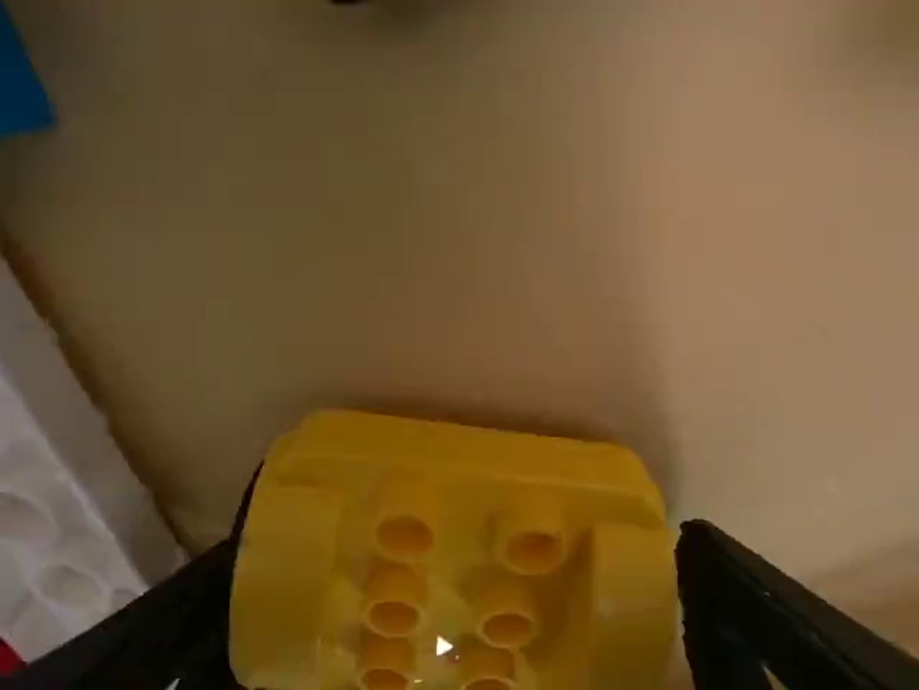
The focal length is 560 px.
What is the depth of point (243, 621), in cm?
6.6
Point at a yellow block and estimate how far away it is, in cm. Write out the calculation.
Position in the image: (420, 554)
Opposite edges: (240, 550), (671, 550)
Size in pixels = 671 − 240 = 431 px
Physical size ≈ 5.3 cm
Depth = focal length × physical size / size in pixels = 560 × 5.3 / 431 = 6.9 cm
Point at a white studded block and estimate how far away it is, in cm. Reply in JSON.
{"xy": [88, 542], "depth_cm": 9.0}
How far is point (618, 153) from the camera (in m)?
0.071
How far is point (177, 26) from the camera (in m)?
0.064
